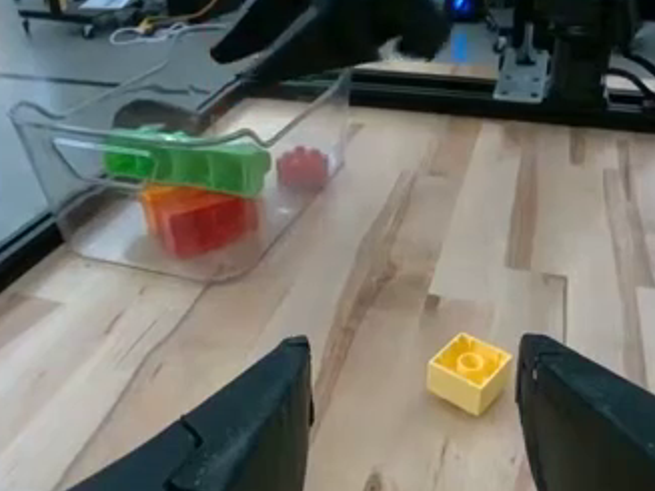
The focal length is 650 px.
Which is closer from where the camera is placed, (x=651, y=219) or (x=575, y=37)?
(x=651, y=219)

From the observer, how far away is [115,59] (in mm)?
3767

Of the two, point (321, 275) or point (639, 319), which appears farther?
point (321, 275)

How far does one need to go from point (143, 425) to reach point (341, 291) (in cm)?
15.0

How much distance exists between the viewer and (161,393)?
13.75 inches

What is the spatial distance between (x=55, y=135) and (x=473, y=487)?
306 millimetres

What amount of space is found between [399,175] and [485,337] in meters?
0.22

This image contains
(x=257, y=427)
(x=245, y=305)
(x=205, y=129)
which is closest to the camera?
(x=257, y=427)

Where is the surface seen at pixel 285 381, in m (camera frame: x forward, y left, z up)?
(0.087, 0.005, -0.018)

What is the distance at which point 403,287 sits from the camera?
42.4 centimetres

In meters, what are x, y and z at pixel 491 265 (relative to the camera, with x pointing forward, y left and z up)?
(0.441, -0.113, -0.014)

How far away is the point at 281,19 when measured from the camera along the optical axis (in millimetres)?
442

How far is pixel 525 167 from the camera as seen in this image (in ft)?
1.86

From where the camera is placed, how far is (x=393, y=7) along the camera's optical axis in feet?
1.17

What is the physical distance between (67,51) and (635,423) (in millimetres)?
4360

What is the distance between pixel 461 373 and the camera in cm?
32.4

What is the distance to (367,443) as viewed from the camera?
314 mm

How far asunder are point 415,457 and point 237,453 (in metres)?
0.26

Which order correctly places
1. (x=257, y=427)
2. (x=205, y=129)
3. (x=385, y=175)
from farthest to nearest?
(x=205, y=129), (x=385, y=175), (x=257, y=427)

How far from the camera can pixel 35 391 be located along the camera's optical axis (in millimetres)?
356

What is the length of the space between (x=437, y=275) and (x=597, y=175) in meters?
0.22

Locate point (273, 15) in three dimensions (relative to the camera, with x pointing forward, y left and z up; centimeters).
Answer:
(44.0, 3.6, 15.5)

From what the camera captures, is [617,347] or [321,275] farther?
[321,275]
